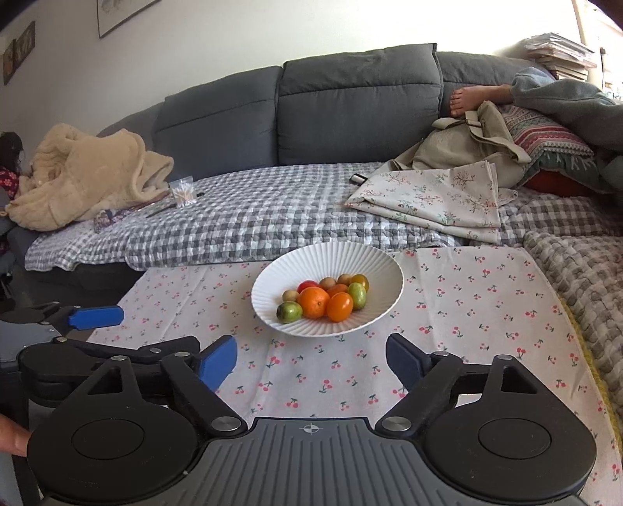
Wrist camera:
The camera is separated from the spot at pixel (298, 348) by 36.5 cm.
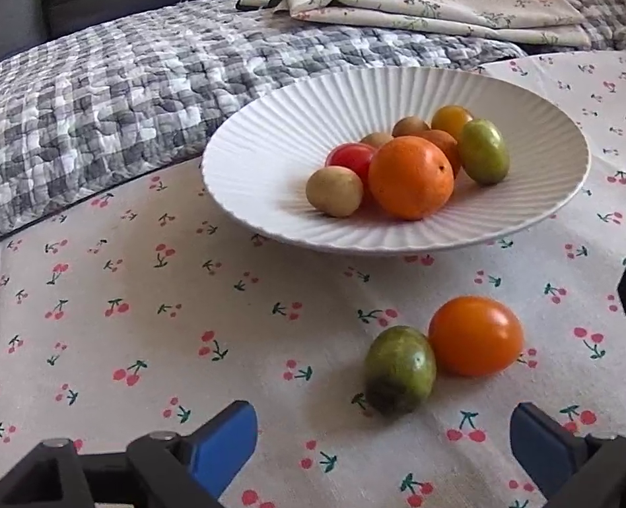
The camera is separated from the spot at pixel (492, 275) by 22.5 cm.
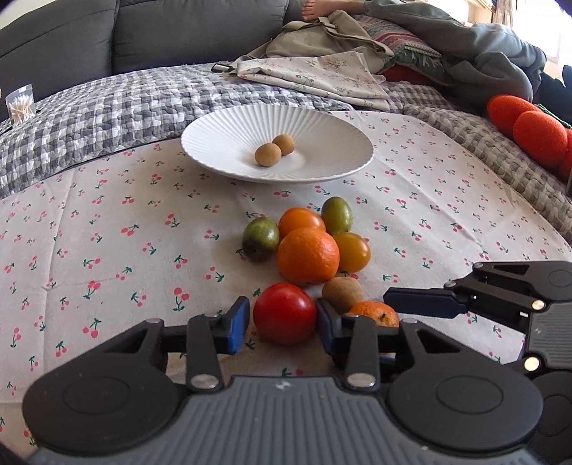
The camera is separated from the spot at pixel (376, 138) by 39.2 cm.
